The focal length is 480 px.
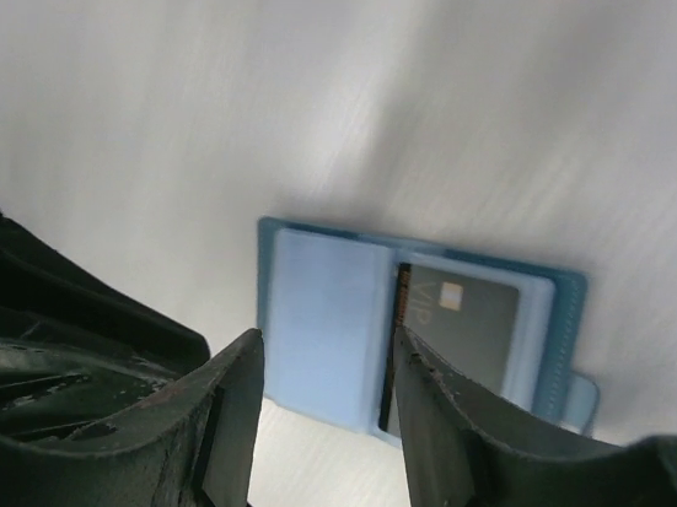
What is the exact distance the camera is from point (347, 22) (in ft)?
0.74

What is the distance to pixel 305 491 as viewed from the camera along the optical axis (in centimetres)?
27.6

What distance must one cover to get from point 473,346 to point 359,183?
92 mm

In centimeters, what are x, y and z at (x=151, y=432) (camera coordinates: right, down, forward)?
(-2.8, 2.7, 7.1)

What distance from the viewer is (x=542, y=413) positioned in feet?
0.63

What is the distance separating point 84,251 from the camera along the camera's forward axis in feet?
1.21

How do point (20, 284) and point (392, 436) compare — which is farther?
point (392, 436)

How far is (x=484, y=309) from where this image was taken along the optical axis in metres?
0.20

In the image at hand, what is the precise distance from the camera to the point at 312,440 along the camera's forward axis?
0.880ft

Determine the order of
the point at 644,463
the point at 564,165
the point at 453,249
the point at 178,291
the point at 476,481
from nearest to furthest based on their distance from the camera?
the point at 644,463 < the point at 476,481 < the point at 564,165 < the point at 453,249 < the point at 178,291

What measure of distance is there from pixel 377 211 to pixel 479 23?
0.09 metres

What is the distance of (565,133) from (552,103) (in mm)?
12

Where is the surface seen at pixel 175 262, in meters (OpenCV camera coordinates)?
(-0.106, 0.006, 0.312)

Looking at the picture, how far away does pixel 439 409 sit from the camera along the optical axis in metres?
0.09

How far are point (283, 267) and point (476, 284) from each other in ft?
0.33

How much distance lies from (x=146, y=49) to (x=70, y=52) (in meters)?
0.08

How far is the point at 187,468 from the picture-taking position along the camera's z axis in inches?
2.68

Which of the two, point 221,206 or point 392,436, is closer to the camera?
point 392,436

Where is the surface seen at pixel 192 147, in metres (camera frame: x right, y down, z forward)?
(-0.087, -0.063, 0.290)

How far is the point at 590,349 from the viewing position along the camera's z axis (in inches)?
7.24

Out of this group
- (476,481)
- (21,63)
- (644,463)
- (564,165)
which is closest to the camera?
(644,463)

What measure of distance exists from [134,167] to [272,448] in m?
0.20

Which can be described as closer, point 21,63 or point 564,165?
point 564,165
